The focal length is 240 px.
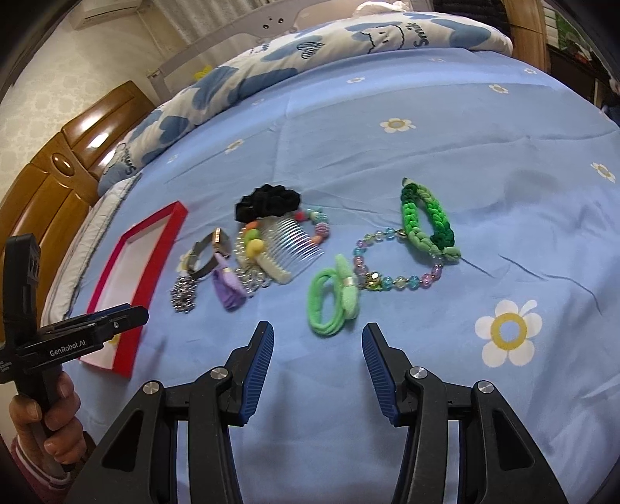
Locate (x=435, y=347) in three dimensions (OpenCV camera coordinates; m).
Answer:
(0.073, 0.049, 0.126)

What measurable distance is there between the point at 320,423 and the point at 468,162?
0.904 feet

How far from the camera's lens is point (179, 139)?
2.453 ft

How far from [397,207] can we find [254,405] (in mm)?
190

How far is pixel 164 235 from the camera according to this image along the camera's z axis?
299mm

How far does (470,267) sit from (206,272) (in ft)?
0.81

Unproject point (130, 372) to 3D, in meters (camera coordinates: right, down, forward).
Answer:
(-0.215, 0.124, 0.196)

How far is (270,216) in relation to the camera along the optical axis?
0.742 feet

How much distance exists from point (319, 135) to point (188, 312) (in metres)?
0.30

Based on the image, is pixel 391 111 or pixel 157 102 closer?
pixel 391 111

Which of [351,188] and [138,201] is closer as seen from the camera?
[351,188]

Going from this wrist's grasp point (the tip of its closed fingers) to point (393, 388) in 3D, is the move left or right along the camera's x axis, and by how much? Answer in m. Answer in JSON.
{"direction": "right", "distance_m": 0.026}

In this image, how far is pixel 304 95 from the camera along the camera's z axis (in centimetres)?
48.4

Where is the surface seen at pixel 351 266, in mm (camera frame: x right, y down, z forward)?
(28, 0, 185)

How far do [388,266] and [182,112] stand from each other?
3.147ft

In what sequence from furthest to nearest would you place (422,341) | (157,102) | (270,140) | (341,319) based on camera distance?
(157,102)
(270,140)
(341,319)
(422,341)

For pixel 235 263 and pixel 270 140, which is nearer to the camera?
pixel 235 263

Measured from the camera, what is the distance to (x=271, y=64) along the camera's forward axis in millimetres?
591

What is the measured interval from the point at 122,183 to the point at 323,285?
3.147ft

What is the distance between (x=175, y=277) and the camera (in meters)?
0.26

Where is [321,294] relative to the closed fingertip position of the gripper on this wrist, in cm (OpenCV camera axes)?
(0.4, -1.5, 5.0)

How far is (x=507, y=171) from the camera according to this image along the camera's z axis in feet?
0.58

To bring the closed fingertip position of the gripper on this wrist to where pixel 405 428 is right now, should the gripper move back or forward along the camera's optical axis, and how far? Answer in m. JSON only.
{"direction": "back", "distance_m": 0.025}

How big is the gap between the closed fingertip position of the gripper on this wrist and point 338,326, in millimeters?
29

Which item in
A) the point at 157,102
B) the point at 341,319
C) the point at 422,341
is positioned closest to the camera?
the point at 422,341

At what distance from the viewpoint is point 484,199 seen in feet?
0.56

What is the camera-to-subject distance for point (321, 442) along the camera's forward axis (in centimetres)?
11.5
